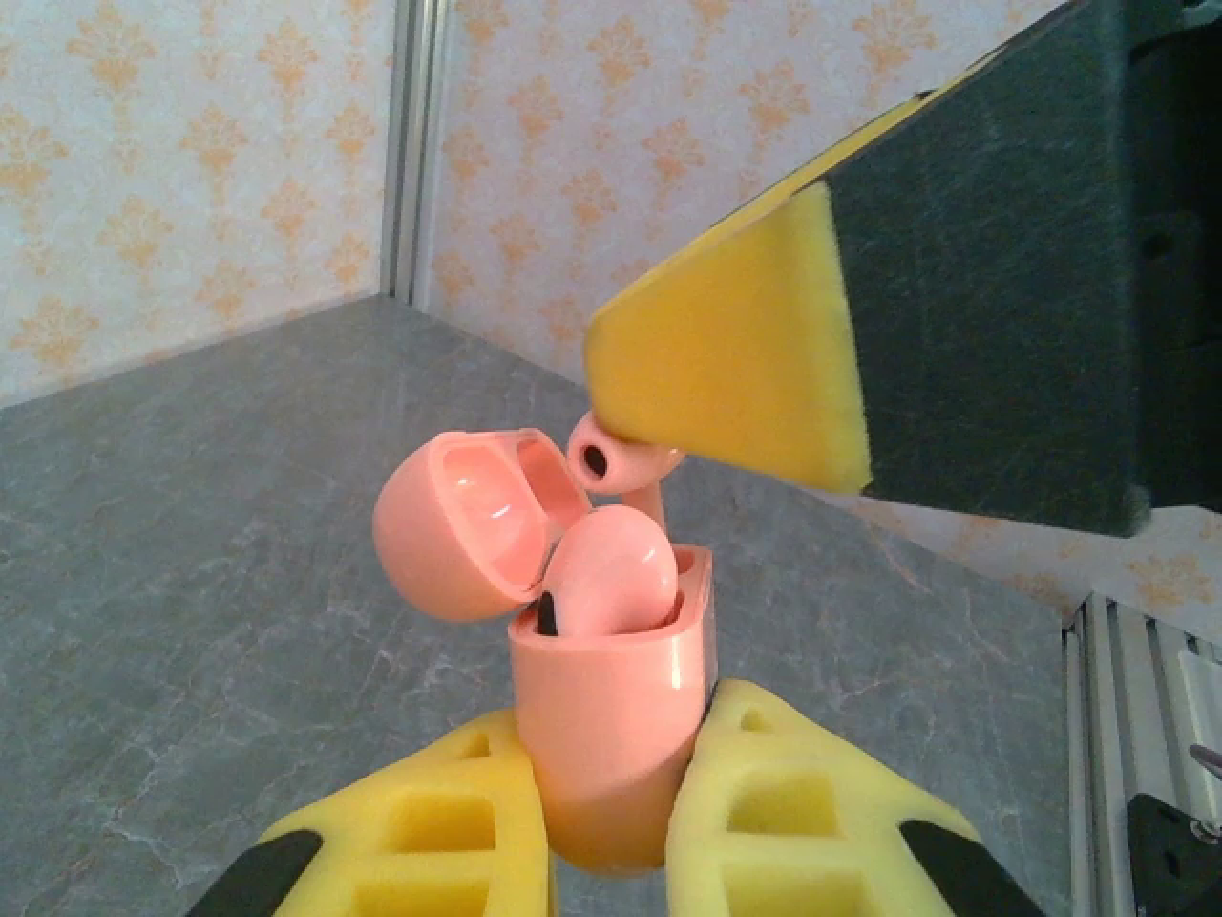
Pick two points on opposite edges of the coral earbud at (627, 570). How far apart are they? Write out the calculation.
Actual size ≈ 1.4 cm
Edge pixels: (547, 570), (676, 570)
Size in the image = 676 − 547 = 129 px
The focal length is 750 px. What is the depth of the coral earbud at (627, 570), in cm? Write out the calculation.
Depth = focal length × actual size / size in the image = 750 × 1.4 / 129 = 8.1 cm
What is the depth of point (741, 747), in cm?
7.3
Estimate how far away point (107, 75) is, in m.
0.499
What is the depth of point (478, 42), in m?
0.686
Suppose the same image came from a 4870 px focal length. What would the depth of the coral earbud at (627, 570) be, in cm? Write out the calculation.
Depth = focal length × actual size / size in the image = 4870 × 1.4 / 129 = 52.9 cm
